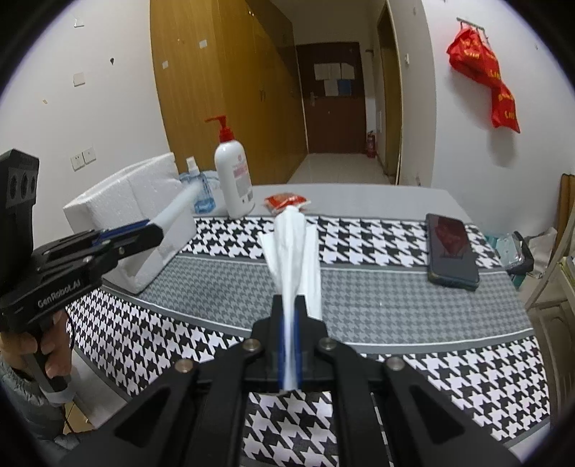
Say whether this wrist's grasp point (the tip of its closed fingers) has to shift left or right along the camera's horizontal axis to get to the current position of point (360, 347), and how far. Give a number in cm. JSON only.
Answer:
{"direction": "right", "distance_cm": 6.7}

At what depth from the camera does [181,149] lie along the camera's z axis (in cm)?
146.2

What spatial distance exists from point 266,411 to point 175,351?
0.398 ft

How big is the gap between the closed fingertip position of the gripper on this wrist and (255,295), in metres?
0.137

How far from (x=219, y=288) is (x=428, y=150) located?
137.3 centimetres

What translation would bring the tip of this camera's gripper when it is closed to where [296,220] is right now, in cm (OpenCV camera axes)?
(0.5, -5.3, 2.3)

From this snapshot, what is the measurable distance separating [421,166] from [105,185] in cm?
160.6

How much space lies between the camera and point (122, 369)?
172 mm

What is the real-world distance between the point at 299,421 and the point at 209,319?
152 mm

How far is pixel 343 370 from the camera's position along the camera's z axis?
6.3 cm

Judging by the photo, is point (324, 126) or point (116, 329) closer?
point (116, 329)

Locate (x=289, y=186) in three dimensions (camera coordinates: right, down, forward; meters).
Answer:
(0.003, -0.138, 0.516)

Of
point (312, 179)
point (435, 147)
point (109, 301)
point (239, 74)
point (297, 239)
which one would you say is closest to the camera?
point (297, 239)

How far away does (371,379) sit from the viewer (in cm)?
6.1

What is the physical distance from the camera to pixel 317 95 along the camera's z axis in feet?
9.956

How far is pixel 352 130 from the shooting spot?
128.44 inches

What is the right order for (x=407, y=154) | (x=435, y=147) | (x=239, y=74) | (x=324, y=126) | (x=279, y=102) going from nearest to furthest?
(x=435, y=147) < (x=239, y=74) < (x=407, y=154) < (x=279, y=102) < (x=324, y=126)

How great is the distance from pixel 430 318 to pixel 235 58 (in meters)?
1.841

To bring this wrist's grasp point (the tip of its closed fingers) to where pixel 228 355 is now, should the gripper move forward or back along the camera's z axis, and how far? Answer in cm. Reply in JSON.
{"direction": "back", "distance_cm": 5.8}

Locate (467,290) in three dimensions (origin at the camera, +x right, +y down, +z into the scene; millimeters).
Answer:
(225, 58, 204)

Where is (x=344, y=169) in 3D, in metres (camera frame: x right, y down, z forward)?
(0.783, -1.042, 2.871)

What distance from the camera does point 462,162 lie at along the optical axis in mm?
917

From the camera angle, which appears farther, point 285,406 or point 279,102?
point 279,102

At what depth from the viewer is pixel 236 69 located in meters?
1.219

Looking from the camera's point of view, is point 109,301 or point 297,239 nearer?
point 297,239

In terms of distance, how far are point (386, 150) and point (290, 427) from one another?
2.885m

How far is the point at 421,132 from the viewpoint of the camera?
3.642ft
